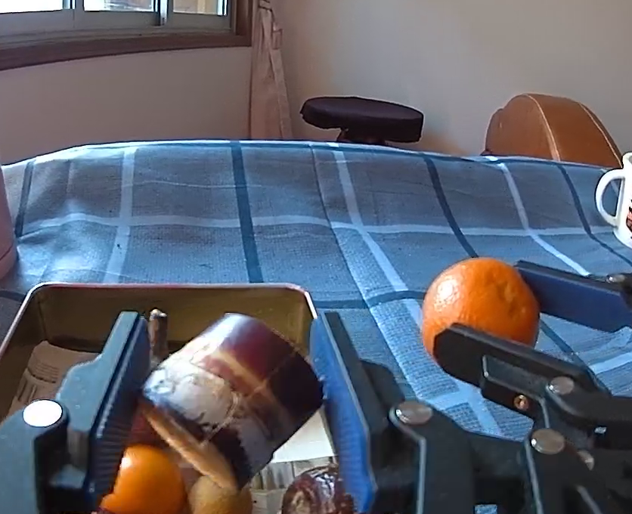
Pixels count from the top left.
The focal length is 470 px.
farther one between the short dark-purple cylinder at <242, 388> and the tray at <165, 295>: The tray.
farther one between pixel <424, 369> and the small round tan fruit at <219, 506>: Pixel <424, 369>.
farther one between pixel <293, 101> and pixel <492, 144>: Pixel <293, 101>.
farther one between pixel <238, 444> and pixel <225, 80>: Pixel <225, 80>.
farther one between pixel <58, 258> and pixel <515, 428>: Pixel <58, 258>.
